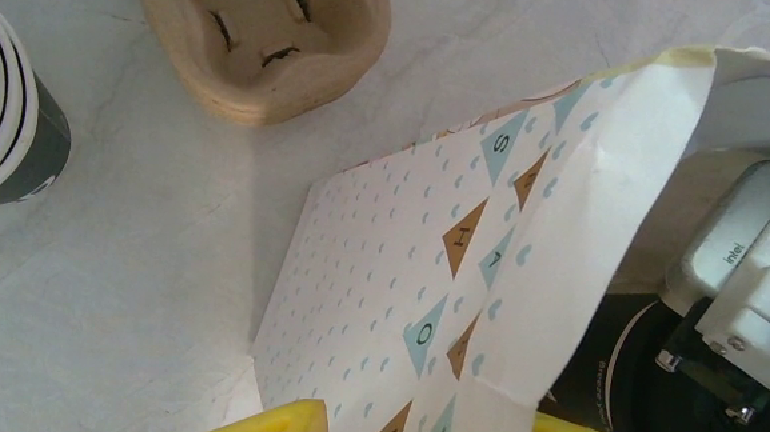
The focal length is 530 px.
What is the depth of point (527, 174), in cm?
9.2
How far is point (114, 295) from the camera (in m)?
0.285
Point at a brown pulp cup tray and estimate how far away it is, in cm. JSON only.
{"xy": [266, 0], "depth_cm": 27.4}
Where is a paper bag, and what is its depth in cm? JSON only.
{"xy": [450, 267], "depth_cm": 10.9}
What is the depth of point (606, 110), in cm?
7.2
